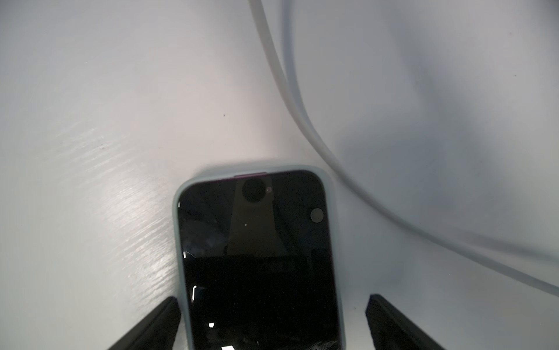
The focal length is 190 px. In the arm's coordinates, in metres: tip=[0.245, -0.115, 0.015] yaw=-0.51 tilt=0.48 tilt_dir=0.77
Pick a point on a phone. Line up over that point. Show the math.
Phone: at (259, 298)
Where the gripper would land: (273, 297)
Gap right in the image: about -0.008 m
Gap up in the image: about 0.004 m
Image right, in the arm's axes = (cos(yaw), sin(yaw)) = (cos(-0.51), sin(-0.51)) = (0.873, -0.488)
Image up, in the arm's axes = (-sin(yaw), cos(yaw)) = (0.488, 0.873)
Move = gap right * image right + gap up * image up = -0.008 * (0.873, -0.488) + 0.004 * (0.488, 0.873) = (-0.005, 0.007) m
New position = tip + move = (0.245, -0.115) + (-0.005, 0.007) = (0.240, -0.108) m
Distance to move = sqrt((-0.005)^2 + 0.007^2) = 0.009 m
Lined up already (within 0.02 m)? 0.009 < 0.02, so yes
